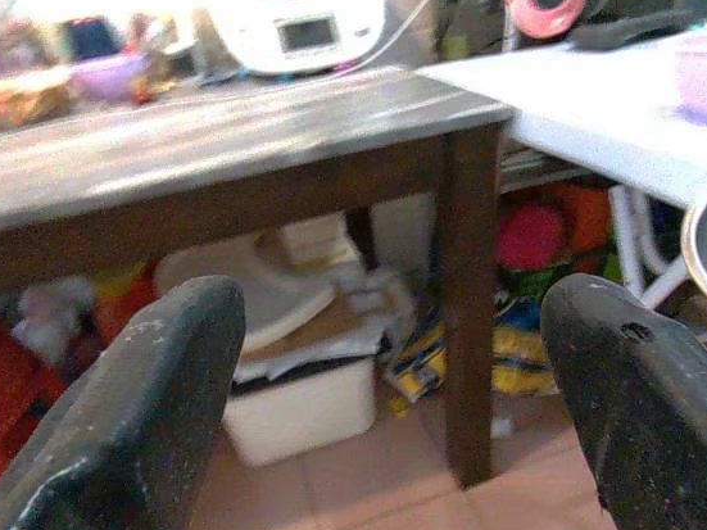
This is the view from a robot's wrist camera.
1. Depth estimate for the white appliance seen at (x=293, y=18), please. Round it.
87cm
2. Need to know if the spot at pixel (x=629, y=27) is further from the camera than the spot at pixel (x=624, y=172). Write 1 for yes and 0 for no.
1
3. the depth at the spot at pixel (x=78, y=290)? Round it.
109cm
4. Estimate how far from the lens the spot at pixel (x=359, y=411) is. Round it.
105cm
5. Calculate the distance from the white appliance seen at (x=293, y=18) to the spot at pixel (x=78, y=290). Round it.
69cm
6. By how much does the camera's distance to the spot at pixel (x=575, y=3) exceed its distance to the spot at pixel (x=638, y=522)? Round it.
78cm
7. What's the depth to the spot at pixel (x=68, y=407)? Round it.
6cm
